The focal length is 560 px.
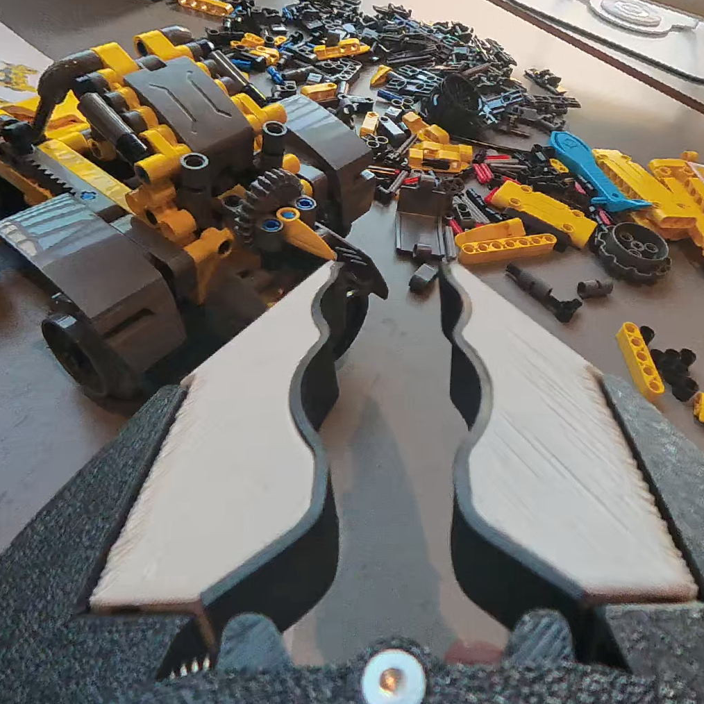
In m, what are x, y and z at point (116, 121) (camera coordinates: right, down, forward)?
(-0.067, -0.067, 0.165)

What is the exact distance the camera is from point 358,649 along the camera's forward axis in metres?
0.164

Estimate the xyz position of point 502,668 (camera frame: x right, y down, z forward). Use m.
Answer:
(0.015, 0.030, 0.053)

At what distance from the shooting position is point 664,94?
436mm

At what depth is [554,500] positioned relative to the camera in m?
0.073

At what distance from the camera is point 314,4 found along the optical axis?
0.427m

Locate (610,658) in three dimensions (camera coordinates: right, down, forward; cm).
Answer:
(2.8, 3.2, 5.9)

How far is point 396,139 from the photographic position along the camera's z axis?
1.072 feet

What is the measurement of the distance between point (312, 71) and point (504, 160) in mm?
142

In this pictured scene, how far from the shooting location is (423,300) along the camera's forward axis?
0.831ft

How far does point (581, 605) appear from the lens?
0.204ft

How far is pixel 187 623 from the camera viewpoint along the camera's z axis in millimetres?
64

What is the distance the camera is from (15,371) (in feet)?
0.685
